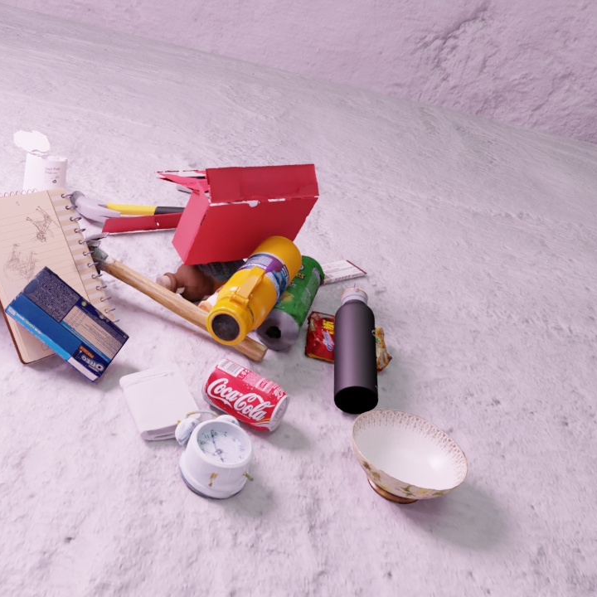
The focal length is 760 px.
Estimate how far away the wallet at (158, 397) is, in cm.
97.4
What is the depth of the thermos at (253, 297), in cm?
112.2
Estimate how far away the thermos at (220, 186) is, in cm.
164.0
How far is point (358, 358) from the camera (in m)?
1.10
